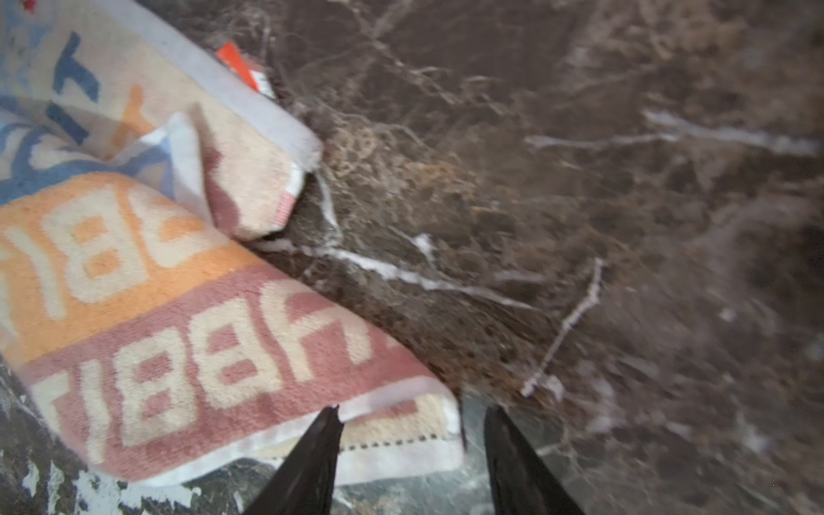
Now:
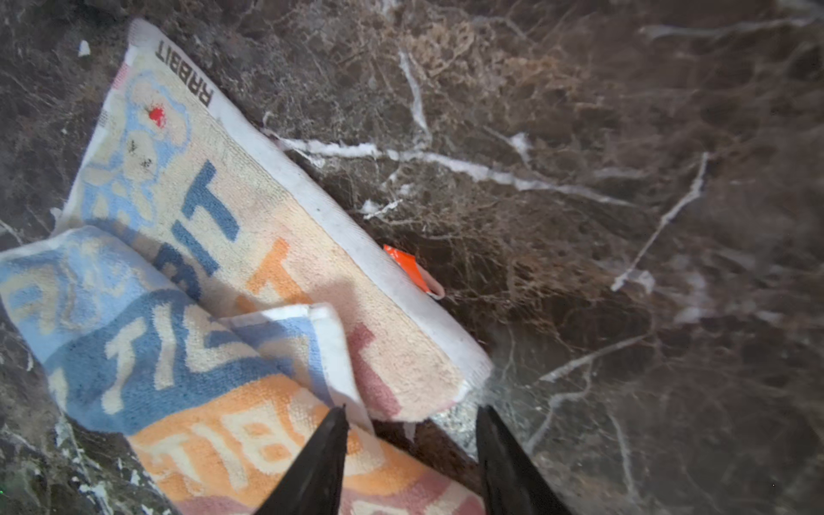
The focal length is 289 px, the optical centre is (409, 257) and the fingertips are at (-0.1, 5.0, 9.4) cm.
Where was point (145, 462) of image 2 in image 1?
out of view
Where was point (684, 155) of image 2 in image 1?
[579, 260]
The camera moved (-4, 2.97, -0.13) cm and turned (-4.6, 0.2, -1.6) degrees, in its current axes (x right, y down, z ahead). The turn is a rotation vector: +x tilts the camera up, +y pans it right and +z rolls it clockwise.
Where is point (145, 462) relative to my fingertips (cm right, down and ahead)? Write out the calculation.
In image 1: out of view, so can't triangulate
Depth ≈ 16.3 cm
Right of the camera ≈ -15.0 cm
Down from the camera ≈ 10.9 cm
From the fingertips = (right, down, depth) − fingertips = (-15.0, 10.9, 16.3) − (-0.1, 5.0, 9.4) = (-14.9, 5.9, 6.9) cm
Between the fingers? no
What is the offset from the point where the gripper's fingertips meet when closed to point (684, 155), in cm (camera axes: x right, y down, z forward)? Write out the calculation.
In image 1: (579, 260)
Lens distortion: small
With the camera's turn undone = (579, 260) rotated by (4.6, -0.2, 1.6) degrees = (578, 242)
Disparity in x = 578 − 684 = -106 px
Pixels from centre = 578 − 409 = 169 px
Depth = (focal length × move right − pixels from centre × move ahead) / disparity = (289 × (-4) − 169 × (-0.13)) / (-106) = (-1156 − (-21.97)) / (-106) = -1134.03 / (-106) = 10.7 cm
Right of the camera ≈ 10.2 cm
Down from the camera ≈ -3.6 cm
From the fingertips = (right, down, depth) − fingertips = (10.2, -3.6, 10.7) − (-0.1, 5.0, 9.4) = (10.3, -8.6, 1.3) cm
Between the fingers? no
